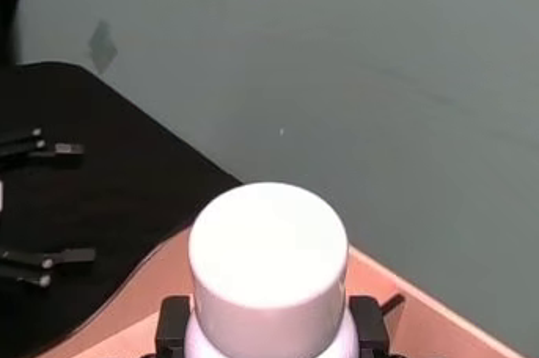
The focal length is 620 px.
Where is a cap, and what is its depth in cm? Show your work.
Position in the image: (267, 245)
Edge pixels: (194, 274), (344, 274)
Size in pixels = 344 − 194 = 150 px
True size ≈ 3.0 cm
Distance = focal length × true size / size in pixels = 620 × 3.0 / 150 = 12.4 cm
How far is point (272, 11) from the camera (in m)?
0.588
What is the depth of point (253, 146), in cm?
65.3
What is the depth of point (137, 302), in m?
0.348
